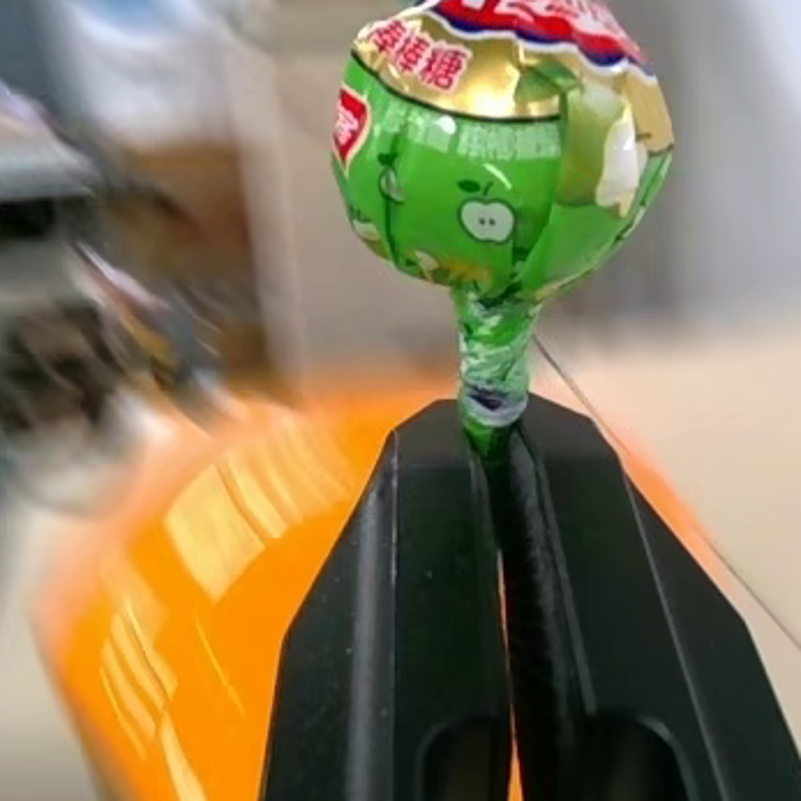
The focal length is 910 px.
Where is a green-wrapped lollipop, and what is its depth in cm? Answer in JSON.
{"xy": [502, 137], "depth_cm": 7.7}
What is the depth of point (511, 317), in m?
0.086
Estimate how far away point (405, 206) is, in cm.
8.1
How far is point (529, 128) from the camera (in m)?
0.077
